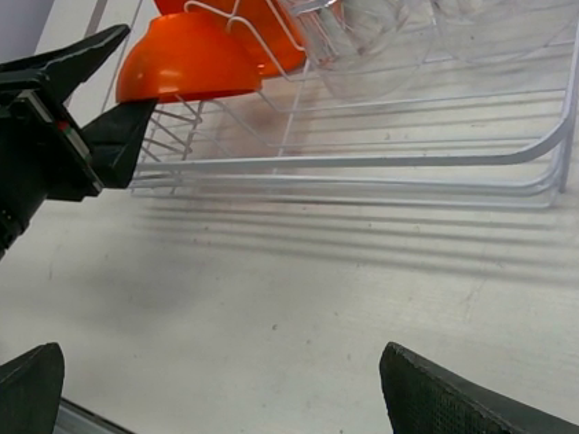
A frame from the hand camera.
Question: Find the true width of the orange bowl located at (x=186, y=59). A rough figure will do.
Answer: 3 inches

Question: Along the viewing direction, how far away is the orange bowl located at (x=186, y=59)? A rough figure will do.
Answer: 15 inches

Question: What depth would a depth sensor at the camera report for the dish rack located at (x=466, y=135)? A rough figure will do.
Answer: 14 inches

